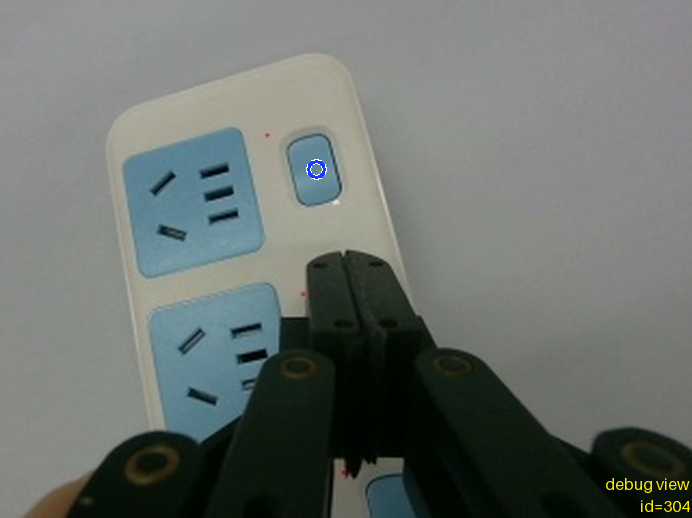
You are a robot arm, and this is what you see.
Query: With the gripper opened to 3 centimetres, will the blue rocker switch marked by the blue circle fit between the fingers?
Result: yes
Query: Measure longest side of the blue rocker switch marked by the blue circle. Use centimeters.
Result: 1.8
